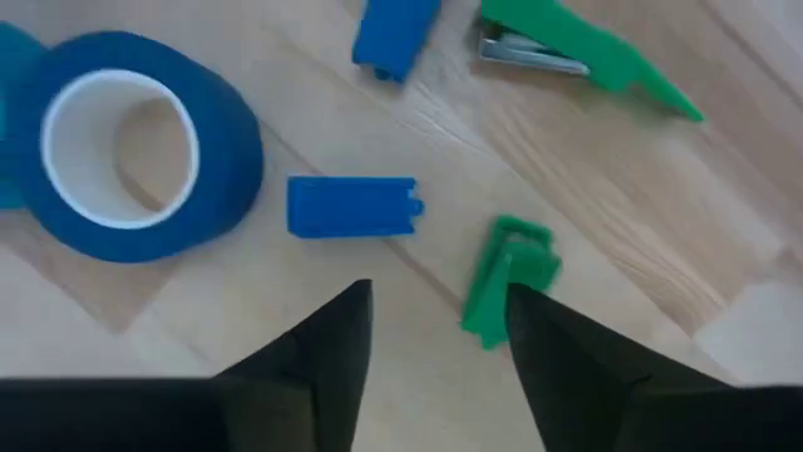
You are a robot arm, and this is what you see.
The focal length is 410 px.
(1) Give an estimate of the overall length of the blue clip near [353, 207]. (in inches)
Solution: Estimated 1.6 inches.
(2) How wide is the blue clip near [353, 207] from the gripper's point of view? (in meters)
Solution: Around 0.017 meters across.
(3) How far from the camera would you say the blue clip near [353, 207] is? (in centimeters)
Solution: It's about 11.5 centimeters away.
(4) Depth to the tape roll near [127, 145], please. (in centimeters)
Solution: 13.4 centimeters, roughly.
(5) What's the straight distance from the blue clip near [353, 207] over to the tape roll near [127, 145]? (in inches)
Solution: It's about 3.2 inches.
